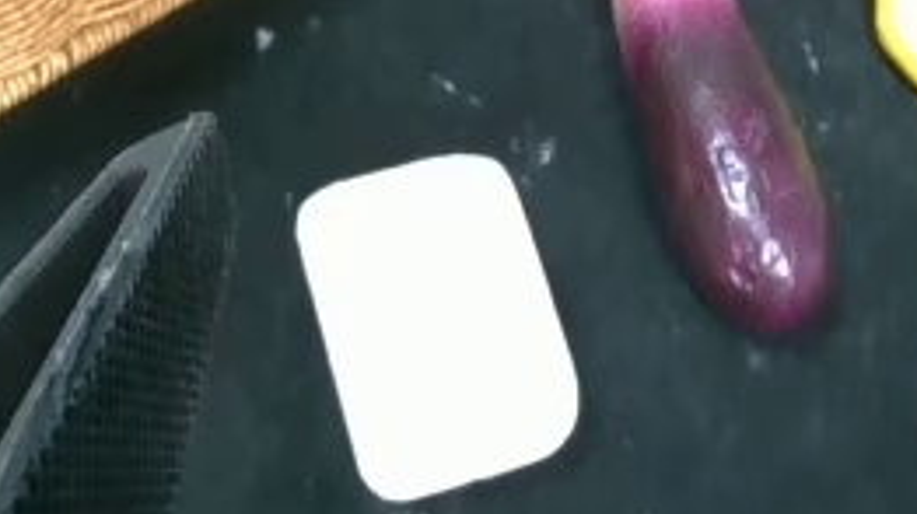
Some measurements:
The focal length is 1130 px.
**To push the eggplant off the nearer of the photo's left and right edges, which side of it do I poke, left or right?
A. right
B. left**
B. left

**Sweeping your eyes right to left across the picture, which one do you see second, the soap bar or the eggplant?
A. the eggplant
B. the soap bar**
B. the soap bar

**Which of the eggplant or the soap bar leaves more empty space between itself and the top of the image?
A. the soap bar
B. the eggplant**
A. the soap bar

